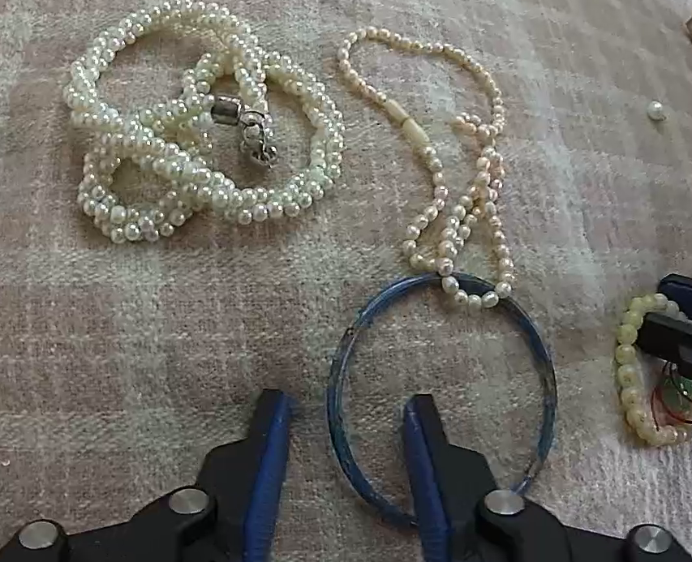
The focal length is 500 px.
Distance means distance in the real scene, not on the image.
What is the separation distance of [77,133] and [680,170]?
24.9 cm

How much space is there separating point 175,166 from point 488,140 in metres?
0.10

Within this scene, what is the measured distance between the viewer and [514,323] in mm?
144

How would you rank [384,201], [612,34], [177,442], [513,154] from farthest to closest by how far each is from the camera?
[612,34], [513,154], [384,201], [177,442]

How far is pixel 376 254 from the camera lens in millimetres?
135

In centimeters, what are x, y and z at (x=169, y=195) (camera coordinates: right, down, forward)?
(-4.4, -2.1, 11.8)

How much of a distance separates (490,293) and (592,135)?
3.78 inches

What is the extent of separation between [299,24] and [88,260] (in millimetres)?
101

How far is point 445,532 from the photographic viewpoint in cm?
7.4

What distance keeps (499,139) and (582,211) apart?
4.0 centimetres

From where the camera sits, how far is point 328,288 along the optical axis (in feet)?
0.42

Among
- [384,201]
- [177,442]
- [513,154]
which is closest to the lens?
[177,442]

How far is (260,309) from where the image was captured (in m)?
0.12

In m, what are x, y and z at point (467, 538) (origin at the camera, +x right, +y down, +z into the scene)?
(0.020, 0.043, 0.073)

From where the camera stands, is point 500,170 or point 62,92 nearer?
point 62,92

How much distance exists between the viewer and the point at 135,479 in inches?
4.02

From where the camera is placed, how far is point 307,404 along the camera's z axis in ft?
0.39

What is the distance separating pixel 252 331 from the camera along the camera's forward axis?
120mm

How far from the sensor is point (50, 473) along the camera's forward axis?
9.5 centimetres

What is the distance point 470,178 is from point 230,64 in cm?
8.1

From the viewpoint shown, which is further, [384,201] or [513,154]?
[513,154]

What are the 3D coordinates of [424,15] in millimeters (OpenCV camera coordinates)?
(30, -100, 169)
